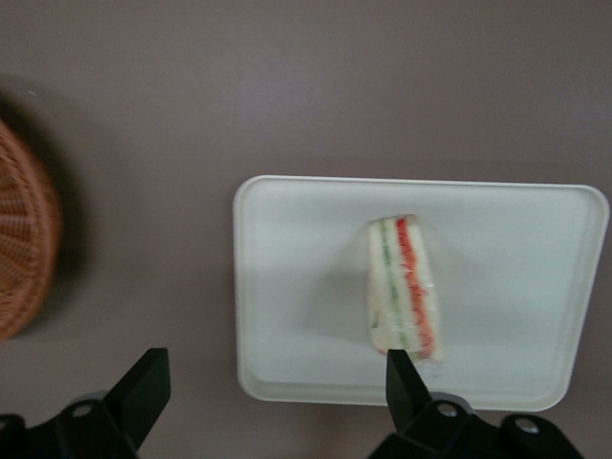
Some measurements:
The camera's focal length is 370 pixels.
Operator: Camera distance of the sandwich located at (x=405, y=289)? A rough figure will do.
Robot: 0.34m
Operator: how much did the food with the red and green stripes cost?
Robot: Can't tell, no price is visible in the photo.
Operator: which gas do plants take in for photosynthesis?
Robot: Carbon dioxide
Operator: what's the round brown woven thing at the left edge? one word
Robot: Basket
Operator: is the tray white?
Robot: Yes, it's white.
